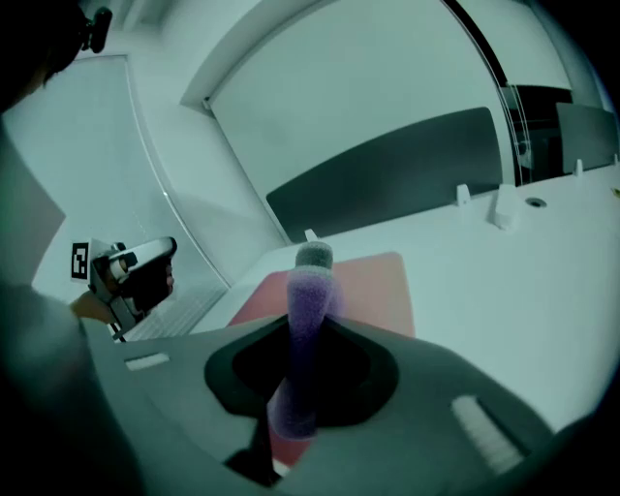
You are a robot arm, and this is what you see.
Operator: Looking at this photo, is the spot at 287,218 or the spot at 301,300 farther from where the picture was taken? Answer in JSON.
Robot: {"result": "spot at 287,218"}
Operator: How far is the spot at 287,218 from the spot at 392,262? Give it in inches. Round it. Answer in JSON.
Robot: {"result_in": 16}
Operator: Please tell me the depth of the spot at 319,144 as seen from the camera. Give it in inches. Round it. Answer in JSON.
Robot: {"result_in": 21}
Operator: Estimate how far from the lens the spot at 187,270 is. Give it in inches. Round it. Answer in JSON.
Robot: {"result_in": 19}
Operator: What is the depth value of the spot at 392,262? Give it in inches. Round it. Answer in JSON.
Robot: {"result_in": 11}
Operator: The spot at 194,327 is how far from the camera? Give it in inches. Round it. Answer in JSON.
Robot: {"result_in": 18}
